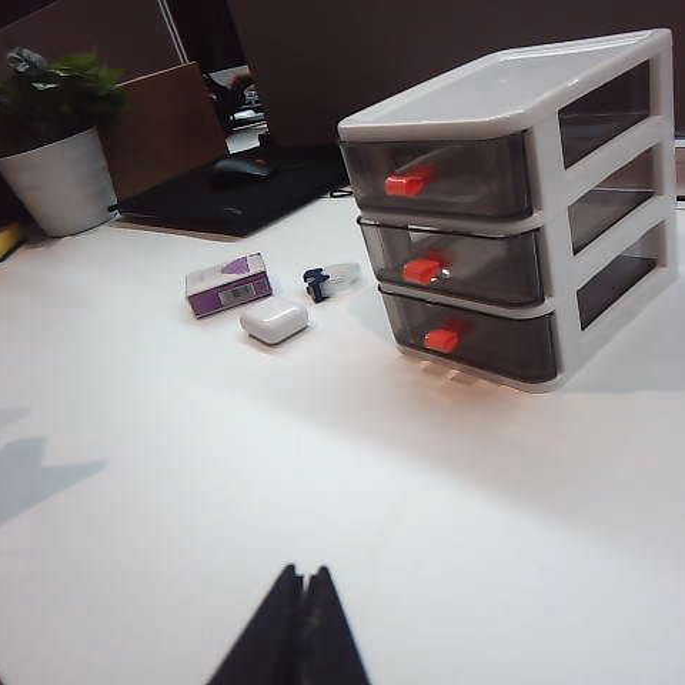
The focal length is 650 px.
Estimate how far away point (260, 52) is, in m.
1.024
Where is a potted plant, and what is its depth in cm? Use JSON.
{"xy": [47, 141], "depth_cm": 96.7}
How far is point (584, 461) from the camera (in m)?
0.314
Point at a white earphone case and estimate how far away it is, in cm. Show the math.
Pixel: (276, 324)
Edge pixels: (248, 332), (302, 305)
Apparent size = sqrt((302 - 248)^2 + (332 - 305)^2) = 60 px
Real size: about 4.8 cm
Distance = focal length * real size / apparent size = 650 * 4.8 / 60 = 52.0 cm
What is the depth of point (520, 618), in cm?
25.0
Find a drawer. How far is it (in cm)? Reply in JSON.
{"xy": [520, 199], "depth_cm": 31.4}
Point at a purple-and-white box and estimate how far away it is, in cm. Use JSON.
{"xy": [226, 283], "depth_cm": 58.3}
